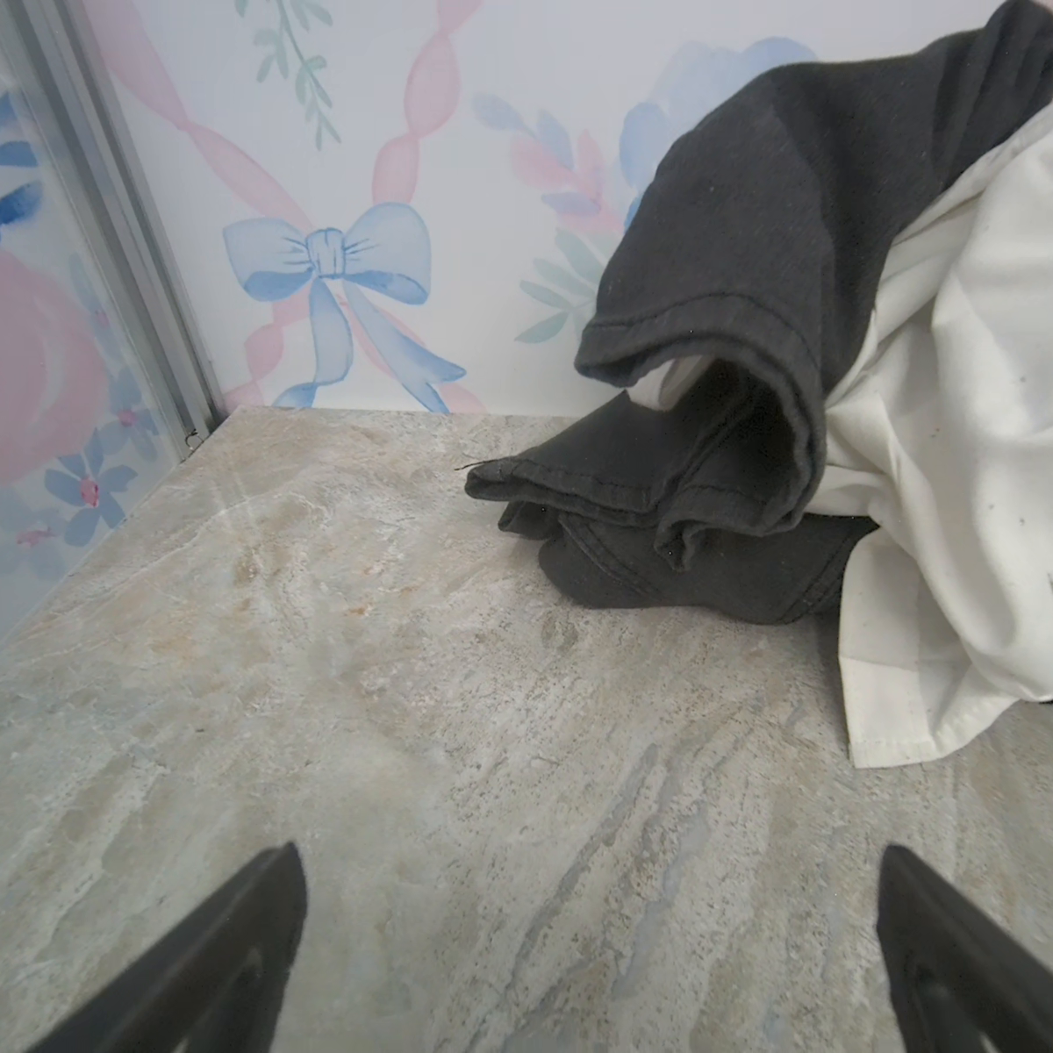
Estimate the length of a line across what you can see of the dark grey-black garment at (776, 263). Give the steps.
Physical span ≈ 9.5 cm
Edge pixels: (650, 185), (867, 319)
Apparent span = √((867 − 650)² + (319 − 185)²) = 255 px
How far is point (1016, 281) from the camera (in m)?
0.188
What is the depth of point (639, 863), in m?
0.204
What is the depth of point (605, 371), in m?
0.213
